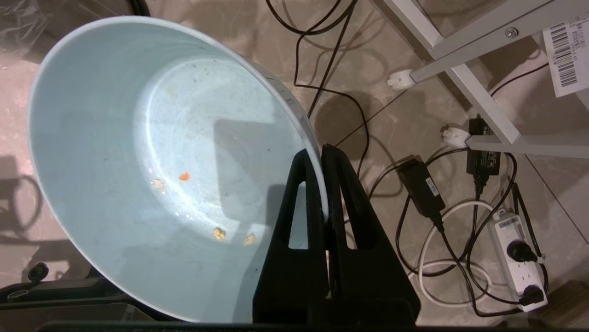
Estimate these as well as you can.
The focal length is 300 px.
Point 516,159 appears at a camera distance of 64.9 cm.
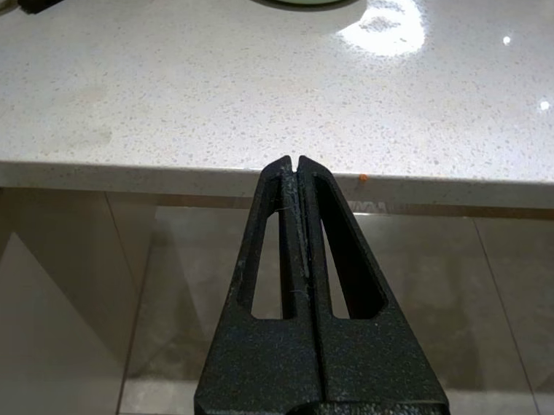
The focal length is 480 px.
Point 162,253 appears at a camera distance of 135.9 cm.
